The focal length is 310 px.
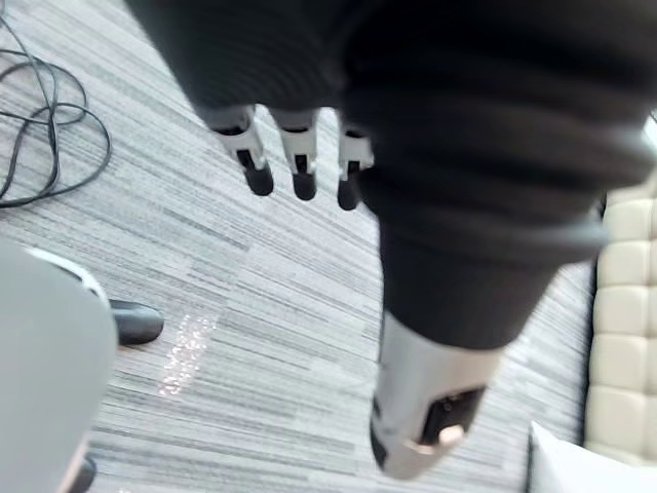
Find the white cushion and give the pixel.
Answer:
[576, 464]

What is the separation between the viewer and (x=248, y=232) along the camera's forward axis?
2.042 ft

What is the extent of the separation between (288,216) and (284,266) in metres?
0.110

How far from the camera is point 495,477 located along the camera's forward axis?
878mm

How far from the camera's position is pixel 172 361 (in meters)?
0.535

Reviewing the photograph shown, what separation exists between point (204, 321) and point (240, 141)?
50.0 centimetres

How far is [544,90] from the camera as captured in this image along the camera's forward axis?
0.107 ft

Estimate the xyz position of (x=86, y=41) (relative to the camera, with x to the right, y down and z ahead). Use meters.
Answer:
(-0.425, -0.367, 0.521)

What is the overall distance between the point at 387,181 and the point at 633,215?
168.8cm

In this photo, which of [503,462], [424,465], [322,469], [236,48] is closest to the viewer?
[236,48]

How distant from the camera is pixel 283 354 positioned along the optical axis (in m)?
0.629

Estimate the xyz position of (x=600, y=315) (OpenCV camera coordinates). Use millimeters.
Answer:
(1024, 232, 1180)

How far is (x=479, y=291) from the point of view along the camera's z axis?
2.03 inches

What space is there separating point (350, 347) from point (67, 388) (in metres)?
0.565

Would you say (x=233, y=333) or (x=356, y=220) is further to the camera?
(x=356, y=220)

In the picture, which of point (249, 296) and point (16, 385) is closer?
point (16, 385)

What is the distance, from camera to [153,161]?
0.551m

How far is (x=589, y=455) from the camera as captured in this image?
2.914 ft
